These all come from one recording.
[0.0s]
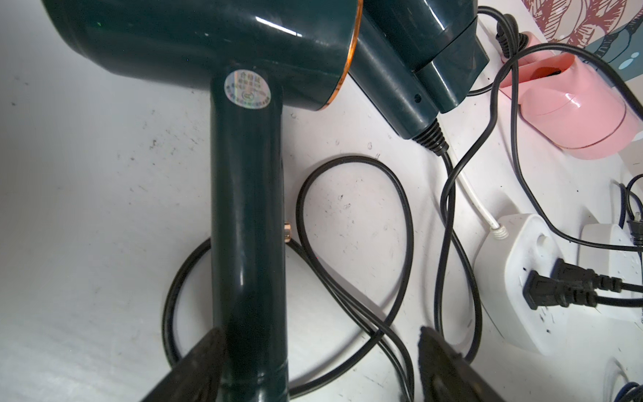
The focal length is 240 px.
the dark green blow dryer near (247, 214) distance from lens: 10.3 centimetres
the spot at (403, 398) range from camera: 17.4 centimetres
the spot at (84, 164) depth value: 11.3 centimetres
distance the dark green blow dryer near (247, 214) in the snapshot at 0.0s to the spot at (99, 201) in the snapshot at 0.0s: 7.4 centimetres
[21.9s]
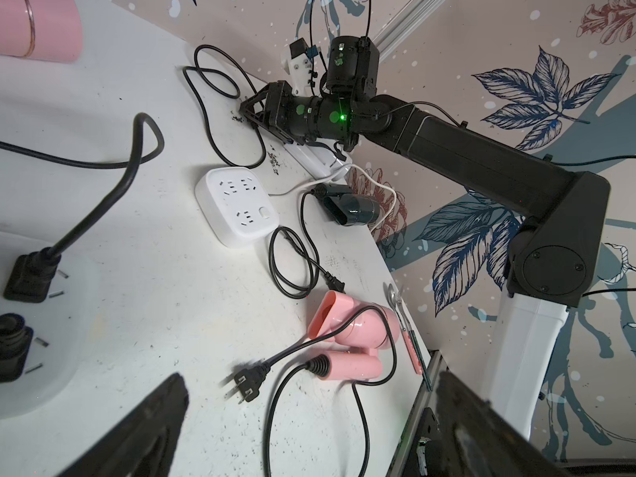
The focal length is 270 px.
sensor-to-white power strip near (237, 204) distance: 33.3 centimetres
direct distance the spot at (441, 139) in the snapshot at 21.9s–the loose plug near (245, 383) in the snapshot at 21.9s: 33.7 centimetres
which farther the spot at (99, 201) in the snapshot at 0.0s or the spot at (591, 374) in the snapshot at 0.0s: the spot at (591, 374) in the snapshot at 0.0s
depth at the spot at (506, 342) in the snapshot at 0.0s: 23.5 centimetres
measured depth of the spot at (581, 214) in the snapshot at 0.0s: 34.1 centimetres
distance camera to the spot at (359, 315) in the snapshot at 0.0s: 16.6 centimetres
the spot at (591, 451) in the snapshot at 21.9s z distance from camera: 58.0 centimetres
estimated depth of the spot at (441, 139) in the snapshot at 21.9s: 32.9 centimetres
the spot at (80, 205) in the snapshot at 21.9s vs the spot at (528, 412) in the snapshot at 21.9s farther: the spot at (528, 412) in the snapshot at 21.9s
